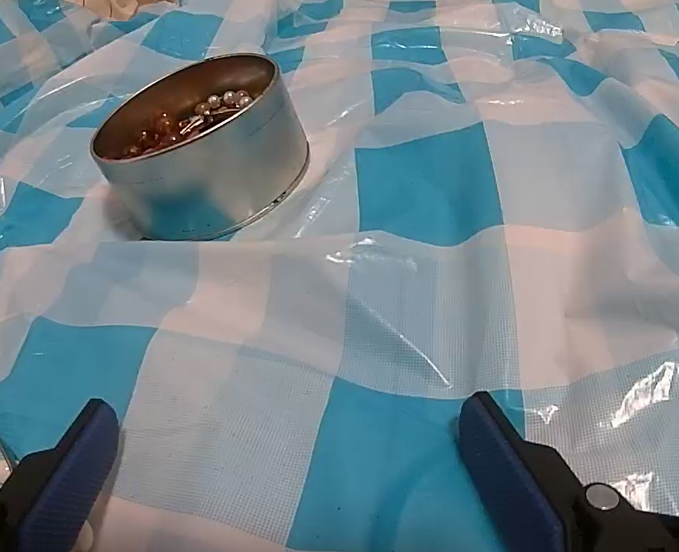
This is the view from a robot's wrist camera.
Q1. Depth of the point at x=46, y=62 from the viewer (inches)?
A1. 16.7 in.

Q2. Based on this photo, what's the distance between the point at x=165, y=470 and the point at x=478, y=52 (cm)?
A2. I'd say 33.9 cm.

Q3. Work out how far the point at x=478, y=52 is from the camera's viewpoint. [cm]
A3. It's 31.9 cm away.

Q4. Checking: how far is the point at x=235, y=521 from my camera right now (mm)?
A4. The depth is 91 mm.

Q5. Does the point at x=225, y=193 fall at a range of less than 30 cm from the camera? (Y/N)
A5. Y

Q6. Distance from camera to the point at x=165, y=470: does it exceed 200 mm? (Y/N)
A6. N

